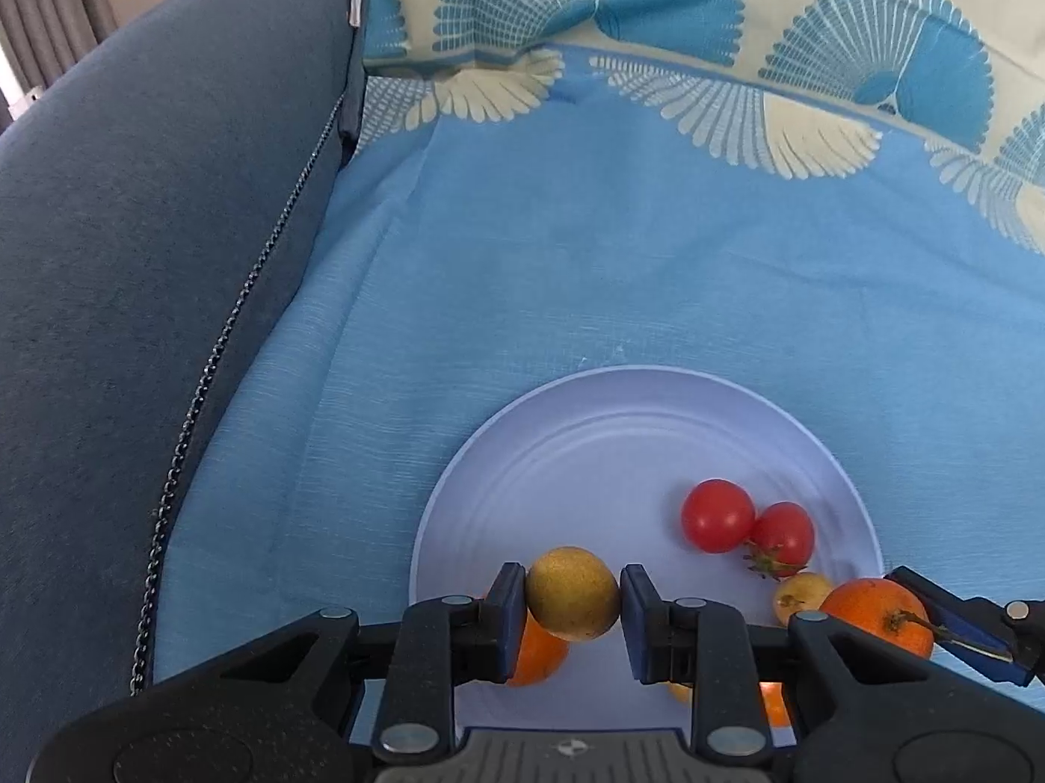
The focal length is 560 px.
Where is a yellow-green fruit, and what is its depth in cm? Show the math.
Position in the image: (573, 595)
Opposite edges: (542, 556), (603, 633)
Apparent size = sqrt((603 - 542)^2 + (633 - 556)^2) = 98 px
True size: about 2.5 cm
Depth = focal length * true size / apparent size = 560 * 2.5 / 98 = 14.3 cm
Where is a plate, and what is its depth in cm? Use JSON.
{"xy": [593, 460], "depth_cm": 24.0}
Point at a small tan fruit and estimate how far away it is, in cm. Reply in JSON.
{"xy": [801, 592], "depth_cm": 20.6}
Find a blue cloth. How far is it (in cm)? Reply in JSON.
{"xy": [486, 261], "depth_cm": 29.5}
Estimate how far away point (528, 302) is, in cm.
28.5
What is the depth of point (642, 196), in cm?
33.2
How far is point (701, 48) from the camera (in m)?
0.377
